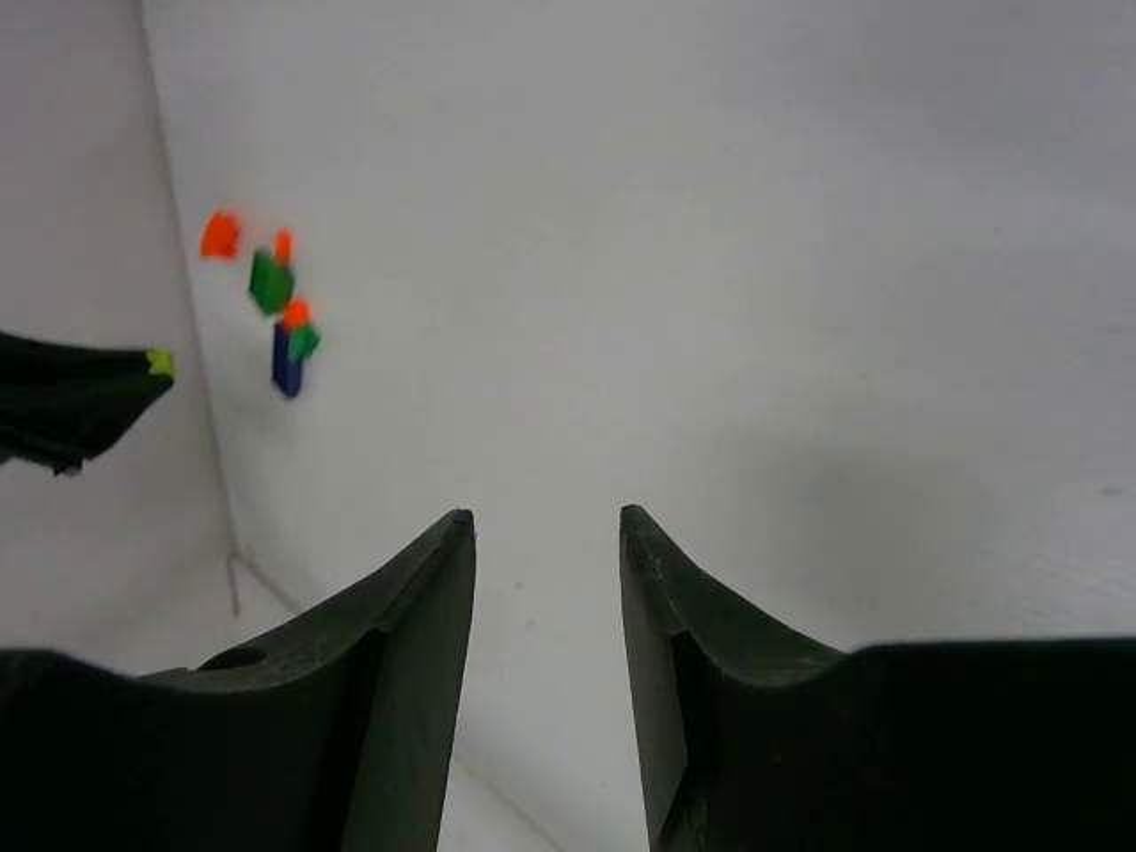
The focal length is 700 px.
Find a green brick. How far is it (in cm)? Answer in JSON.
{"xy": [270, 283], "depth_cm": 56.5}
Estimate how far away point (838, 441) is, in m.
0.274
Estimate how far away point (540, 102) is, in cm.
33.7
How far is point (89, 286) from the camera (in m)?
0.702
